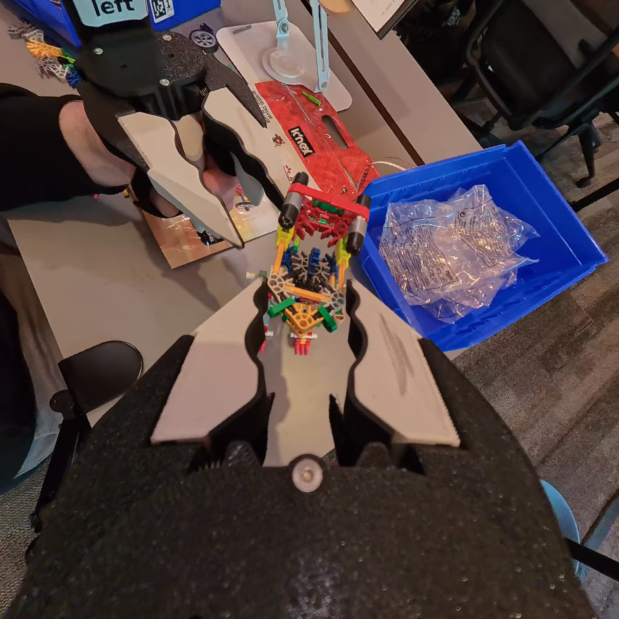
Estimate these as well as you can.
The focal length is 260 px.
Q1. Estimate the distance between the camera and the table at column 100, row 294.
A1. 297 millimetres.

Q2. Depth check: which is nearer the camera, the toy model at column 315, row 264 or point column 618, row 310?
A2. The toy model at column 315, row 264.

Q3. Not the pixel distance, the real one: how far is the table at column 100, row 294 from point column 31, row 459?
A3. 284 millimetres.

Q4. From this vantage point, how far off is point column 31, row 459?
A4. 366 millimetres.

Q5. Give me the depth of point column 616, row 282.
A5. 1611 millimetres.

